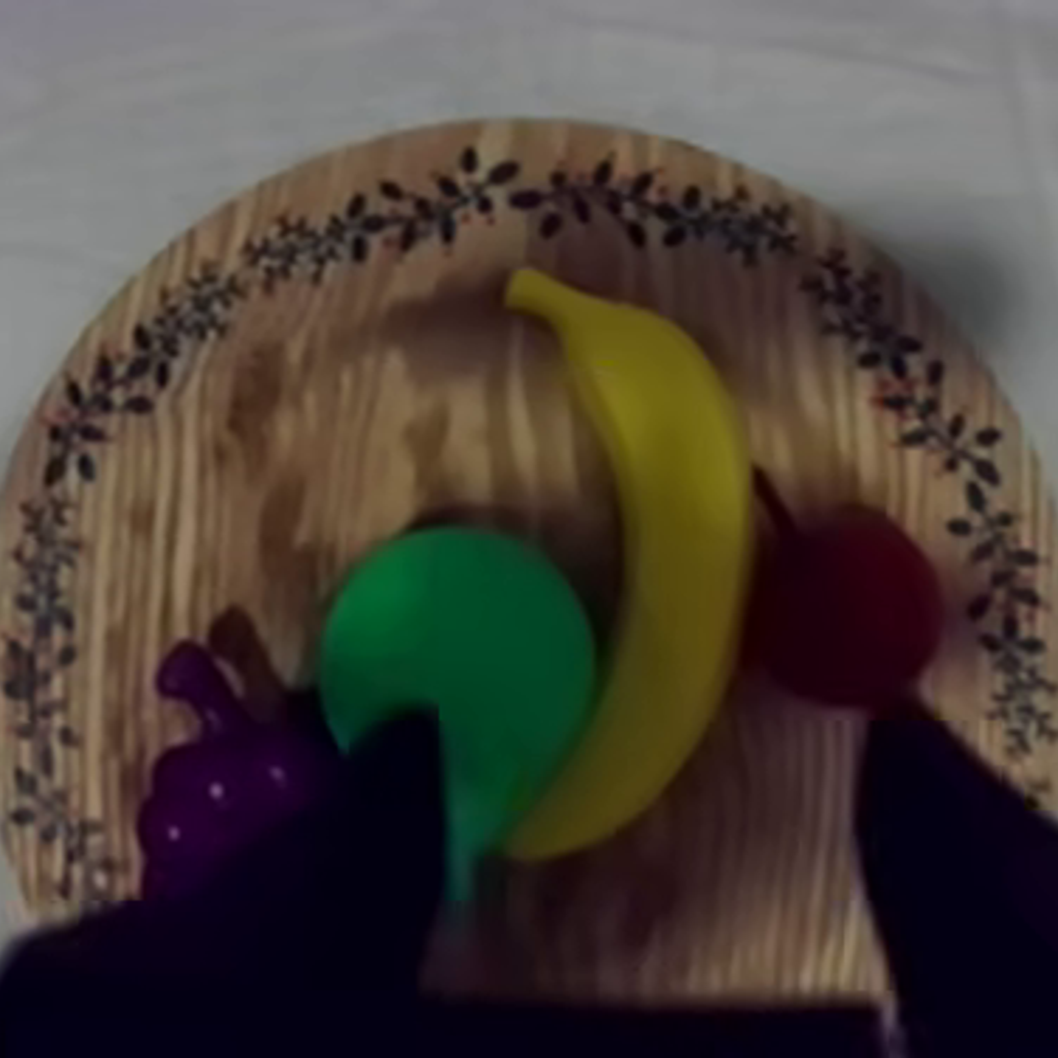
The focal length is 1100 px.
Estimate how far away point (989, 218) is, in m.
0.305
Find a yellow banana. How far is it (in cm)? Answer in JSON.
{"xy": [662, 519], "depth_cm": 26.1}
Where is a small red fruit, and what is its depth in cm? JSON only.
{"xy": [845, 606], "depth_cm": 26.0}
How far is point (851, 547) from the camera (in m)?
0.264
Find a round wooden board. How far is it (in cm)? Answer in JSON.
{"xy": [536, 212], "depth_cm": 28.2}
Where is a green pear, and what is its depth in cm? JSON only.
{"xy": [457, 654], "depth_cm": 23.3}
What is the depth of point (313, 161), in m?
0.272
